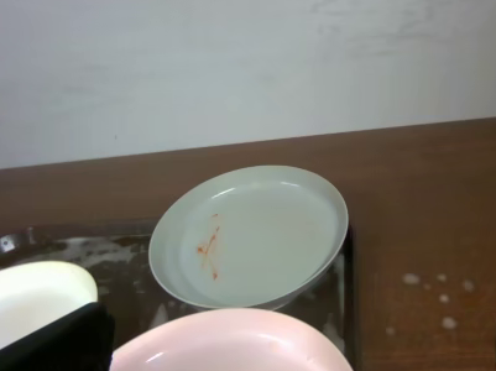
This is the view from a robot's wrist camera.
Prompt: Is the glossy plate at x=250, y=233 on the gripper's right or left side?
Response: Left

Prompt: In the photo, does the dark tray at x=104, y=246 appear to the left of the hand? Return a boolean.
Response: True

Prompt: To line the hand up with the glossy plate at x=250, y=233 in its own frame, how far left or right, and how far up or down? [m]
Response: Left: 0.054 m, then down: 0.145 m

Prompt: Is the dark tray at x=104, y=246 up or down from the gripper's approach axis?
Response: Down

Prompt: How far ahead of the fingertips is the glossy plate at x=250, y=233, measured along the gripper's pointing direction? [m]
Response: Roughly 0.269 m

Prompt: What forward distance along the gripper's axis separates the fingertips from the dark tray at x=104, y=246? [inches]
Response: Roughly 11.4 in

